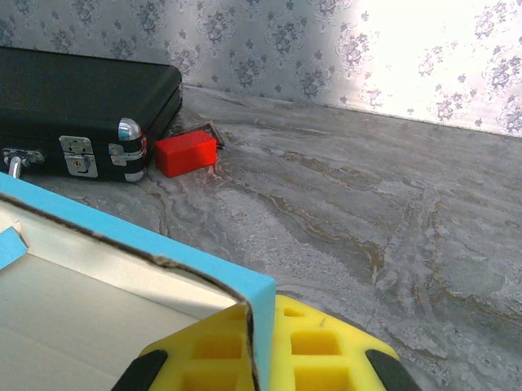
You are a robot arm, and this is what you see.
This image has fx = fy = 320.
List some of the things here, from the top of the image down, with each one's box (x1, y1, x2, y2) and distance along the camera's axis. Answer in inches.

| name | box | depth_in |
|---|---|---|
| black briefcase | [0, 46, 182, 182] | 11.1 |
| red block | [155, 131, 217, 178] | 12.8 |

